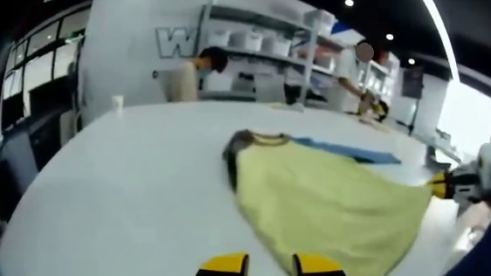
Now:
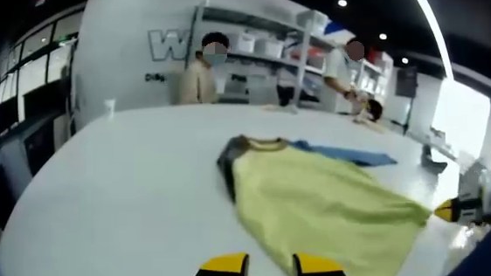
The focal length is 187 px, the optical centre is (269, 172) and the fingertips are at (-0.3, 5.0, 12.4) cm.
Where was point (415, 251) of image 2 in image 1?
[414, 249]
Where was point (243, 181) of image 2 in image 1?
[245, 173]
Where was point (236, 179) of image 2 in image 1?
[238, 172]
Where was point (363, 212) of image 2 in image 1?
[364, 208]
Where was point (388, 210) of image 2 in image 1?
[389, 207]
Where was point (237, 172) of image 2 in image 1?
[240, 165]
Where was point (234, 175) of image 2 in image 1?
[237, 167]
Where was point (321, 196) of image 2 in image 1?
[323, 191]
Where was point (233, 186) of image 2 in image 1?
[236, 178]
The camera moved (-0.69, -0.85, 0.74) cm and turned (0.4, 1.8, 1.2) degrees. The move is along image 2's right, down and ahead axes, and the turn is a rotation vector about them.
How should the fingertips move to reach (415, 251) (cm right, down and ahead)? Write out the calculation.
Match in image 1: (414, 249)
Lens distortion: too large to triangulate
Estimated depth ~ 20.6 cm
Right of the camera ~ 23.0 cm
Down from the camera ~ 12.6 cm
From the fingertips = (right, down, depth) - fingertips = (23.0, 12.6, 20.6) - (-0.3, 5.0, 12.4) = (23.3, 7.6, 8.2) cm
Between the fingers? no
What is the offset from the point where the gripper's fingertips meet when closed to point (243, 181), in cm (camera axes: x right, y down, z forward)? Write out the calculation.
Match in image 1: (245, 173)
Lens distortion: small
With the camera's turn undone = (245, 173) rotated by (-0.4, -1.8, -1.2) degrees = (239, 175)
Disparity in y = 175 - 181 = -6 px, too small to triangulate
Estimated depth ~ 31.0 cm
Right of the camera ~ -4.5 cm
Down from the camera ~ 1.5 cm
From the fingertips = (right, down, depth) - fingertips = (-4.5, 1.5, 31.0) - (-0.3, 5.0, 12.4) = (-4.2, -3.5, 18.6) cm
Between the fingers? no
